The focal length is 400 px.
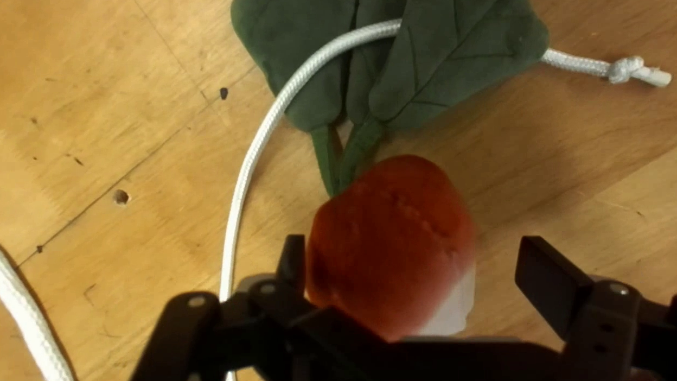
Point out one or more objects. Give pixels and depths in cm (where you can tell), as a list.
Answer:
- turnip plushie (390,235): 14.3 cm
- rope (260,130)

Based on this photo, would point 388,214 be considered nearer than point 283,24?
Yes

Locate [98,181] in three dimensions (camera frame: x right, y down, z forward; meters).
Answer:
(-0.144, -0.005, 0.238)

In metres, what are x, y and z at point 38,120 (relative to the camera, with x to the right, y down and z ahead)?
(-0.180, -0.042, 0.240)

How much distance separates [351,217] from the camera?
15.0 centimetres

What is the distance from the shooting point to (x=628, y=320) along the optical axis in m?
0.093

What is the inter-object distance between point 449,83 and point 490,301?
0.378 feet

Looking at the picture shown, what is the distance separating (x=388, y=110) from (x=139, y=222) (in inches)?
6.45

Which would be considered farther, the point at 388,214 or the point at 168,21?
the point at 168,21

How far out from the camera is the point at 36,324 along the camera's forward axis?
251 millimetres

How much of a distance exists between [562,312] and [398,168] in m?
0.075

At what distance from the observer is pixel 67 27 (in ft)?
0.748

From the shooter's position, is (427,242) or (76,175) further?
(76,175)

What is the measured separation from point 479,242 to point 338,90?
10.5 cm

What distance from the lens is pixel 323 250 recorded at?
15.5cm

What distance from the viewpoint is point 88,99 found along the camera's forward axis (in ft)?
0.761

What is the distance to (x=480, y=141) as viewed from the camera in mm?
197

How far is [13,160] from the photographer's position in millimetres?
247
